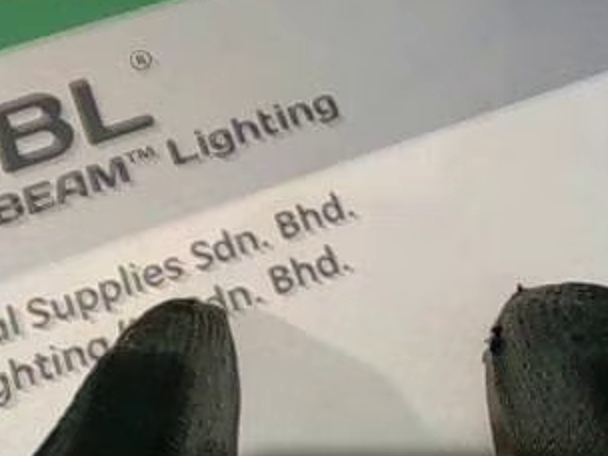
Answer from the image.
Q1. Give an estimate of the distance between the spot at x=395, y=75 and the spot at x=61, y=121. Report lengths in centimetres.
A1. 5.0 centimetres.

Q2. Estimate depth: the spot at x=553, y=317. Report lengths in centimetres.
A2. 9.9 centimetres.

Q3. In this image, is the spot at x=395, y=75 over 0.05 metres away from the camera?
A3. Yes.

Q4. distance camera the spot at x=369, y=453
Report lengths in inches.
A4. 4.2 inches.

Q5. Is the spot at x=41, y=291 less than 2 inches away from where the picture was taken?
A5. No.

